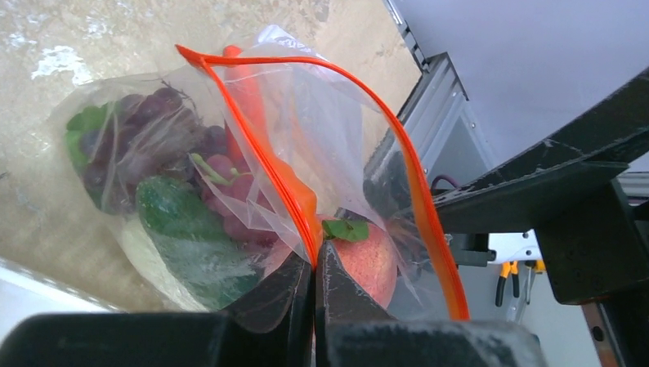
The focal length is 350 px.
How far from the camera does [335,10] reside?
1.383ft

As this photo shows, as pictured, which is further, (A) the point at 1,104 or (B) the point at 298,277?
(A) the point at 1,104

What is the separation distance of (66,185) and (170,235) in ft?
0.46

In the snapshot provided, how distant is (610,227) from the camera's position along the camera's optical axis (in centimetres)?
13.7

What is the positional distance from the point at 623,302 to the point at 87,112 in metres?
0.33

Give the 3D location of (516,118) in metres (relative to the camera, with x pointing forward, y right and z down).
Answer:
(0.596, 0.331, -0.113)

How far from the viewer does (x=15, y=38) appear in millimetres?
242

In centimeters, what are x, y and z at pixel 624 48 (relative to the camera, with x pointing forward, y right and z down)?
(42.9, 37.9, -17.0)

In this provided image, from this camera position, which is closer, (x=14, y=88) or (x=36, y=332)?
(x=36, y=332)

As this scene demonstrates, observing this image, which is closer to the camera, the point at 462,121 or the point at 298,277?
the point at 298,277

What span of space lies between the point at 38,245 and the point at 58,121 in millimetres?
89

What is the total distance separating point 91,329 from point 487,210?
0.15 m

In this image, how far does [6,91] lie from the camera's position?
0.787ft

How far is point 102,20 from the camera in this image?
0.27 metres

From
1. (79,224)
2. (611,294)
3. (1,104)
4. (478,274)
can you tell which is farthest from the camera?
(478,274)

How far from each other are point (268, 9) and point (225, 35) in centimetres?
6.0

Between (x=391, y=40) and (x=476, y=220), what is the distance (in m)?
0.40

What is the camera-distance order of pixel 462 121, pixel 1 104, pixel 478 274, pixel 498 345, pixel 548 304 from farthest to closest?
pixel 548 304 > pixel 478 274 > pixel 462 121 > pixel 1 104 > pixel 498 345

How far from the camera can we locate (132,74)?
0.29 metres

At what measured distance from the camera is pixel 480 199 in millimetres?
141

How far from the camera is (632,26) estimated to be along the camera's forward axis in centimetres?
40.6

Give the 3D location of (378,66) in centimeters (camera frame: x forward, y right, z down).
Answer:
(47.4, 7.4, -15.8)

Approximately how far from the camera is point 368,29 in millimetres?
458
